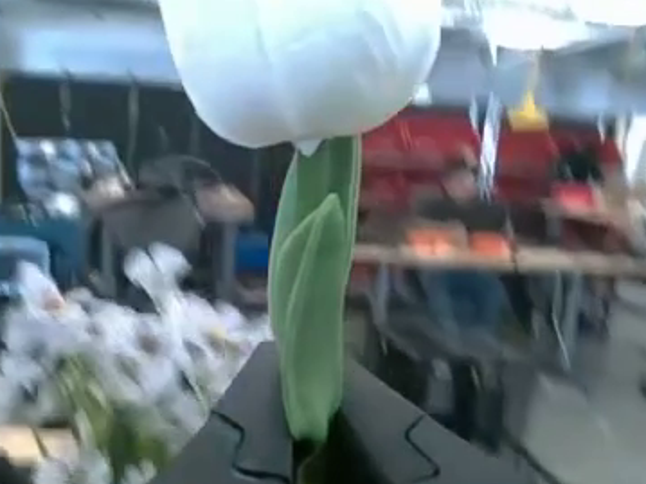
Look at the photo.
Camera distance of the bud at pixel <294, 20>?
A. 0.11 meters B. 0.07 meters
B
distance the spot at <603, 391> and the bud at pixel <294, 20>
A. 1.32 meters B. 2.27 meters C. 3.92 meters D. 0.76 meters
C
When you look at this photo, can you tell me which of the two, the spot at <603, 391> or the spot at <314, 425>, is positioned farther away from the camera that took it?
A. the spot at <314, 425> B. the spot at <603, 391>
B
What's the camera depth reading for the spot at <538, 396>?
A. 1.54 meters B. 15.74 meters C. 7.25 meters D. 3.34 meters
D
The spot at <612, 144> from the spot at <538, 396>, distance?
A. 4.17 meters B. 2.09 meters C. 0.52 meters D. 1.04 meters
B
